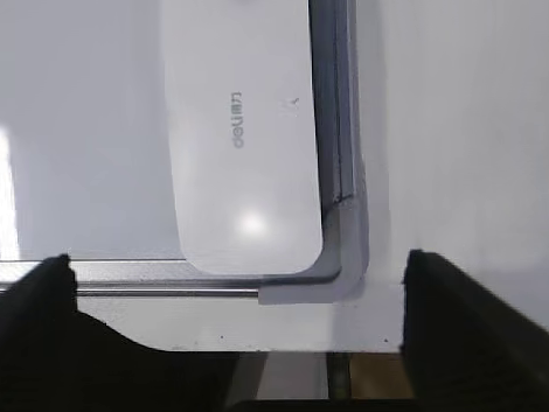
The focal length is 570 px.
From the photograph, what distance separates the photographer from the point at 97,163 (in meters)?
0.28

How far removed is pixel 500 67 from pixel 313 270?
12.1cm

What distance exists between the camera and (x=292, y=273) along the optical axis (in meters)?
0.24

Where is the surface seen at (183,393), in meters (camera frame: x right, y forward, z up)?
(-0.047, 0.301, -0.097)

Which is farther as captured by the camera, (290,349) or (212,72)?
(290,349)

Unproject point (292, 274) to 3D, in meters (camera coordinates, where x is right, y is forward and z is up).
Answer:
(0.008, 0.265, -0.031)

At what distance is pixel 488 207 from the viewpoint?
10.45 inches

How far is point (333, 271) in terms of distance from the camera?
0.26 metres

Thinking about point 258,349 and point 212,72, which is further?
point 258,349

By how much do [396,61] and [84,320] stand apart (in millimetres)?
203

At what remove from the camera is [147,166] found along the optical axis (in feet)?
0.90

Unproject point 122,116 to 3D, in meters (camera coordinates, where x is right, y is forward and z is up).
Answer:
(-0.074, 0.273, 0.044)

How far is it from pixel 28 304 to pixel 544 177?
23.1 centimetres

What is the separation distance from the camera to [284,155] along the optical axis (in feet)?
0.75

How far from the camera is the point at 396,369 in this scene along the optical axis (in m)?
0.29

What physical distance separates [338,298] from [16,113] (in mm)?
181

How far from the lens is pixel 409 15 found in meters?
0.25

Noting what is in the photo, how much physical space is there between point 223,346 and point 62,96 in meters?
0.15

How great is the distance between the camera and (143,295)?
0.914ft

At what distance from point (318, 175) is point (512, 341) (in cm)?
15.2

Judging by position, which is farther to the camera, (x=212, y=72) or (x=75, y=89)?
(x=75, y=89)
